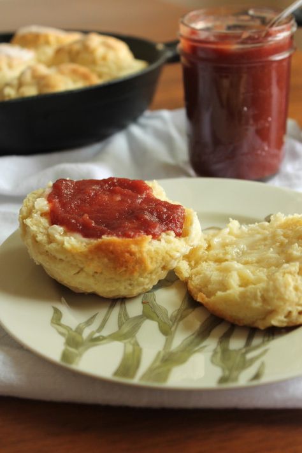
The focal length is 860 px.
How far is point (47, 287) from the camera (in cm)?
41.0
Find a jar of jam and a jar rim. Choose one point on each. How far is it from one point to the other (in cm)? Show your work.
Jar of jam: at (236, 90), depth ≈ 49.1 cm
Jar rim: at (236, 23), depth ≈ 51.8 cm
Difference across the image ≈ 4.4 cm
Depth difference = 51.8 - 49.1 = 2.7 cm
Straight-line distance = √(difference across the image² + depth difference²) = √(4.4² + 2.7²) = 5.2 cm
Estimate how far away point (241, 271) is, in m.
0.39
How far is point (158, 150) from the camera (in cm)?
58.5
